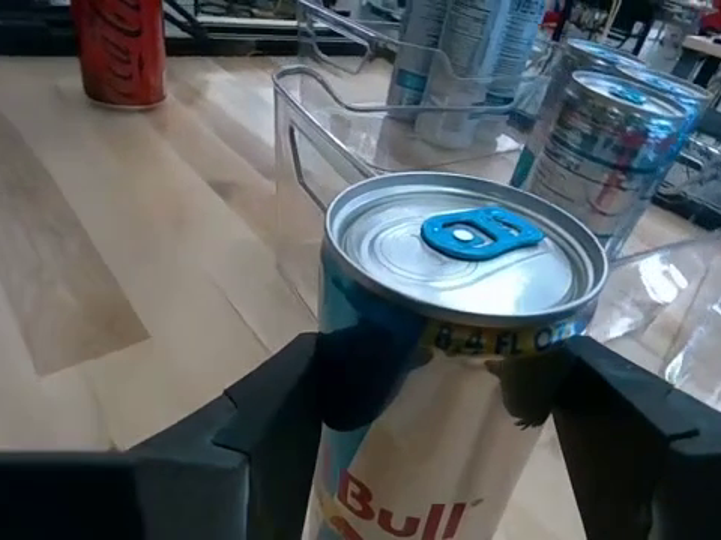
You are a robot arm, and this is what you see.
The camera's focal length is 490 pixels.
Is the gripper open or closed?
The fingers are apart, with a can between them.
please estimate depth for the silver-blue can at column 452, row 345
2.9 inches
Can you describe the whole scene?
A can with a blue pull tab and the word "Bull" in red stands between two dark gripper fingers in the foreground. Behind it are clear plastic bins with several silver and blue cans in and around them, and a red Coca-Cola can stands at the upper left. Everything sits on a light wood-patterned surface, with cluttered items in the background.
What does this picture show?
A robot gripper's dark fingers are on either side of a Red Bull can on a wooden surface, with clear plastic bins and more cans behind it.
Q: distance between the surface at column 655, row 512 and the silver-blue can at column 452, row 345?
1.3 inches
Can you tell how far the surface at column 484, row 456 is from the camera?
3.4 inches
For this image, determine the depth of the surface at column 637, row 134.
8.1 inches
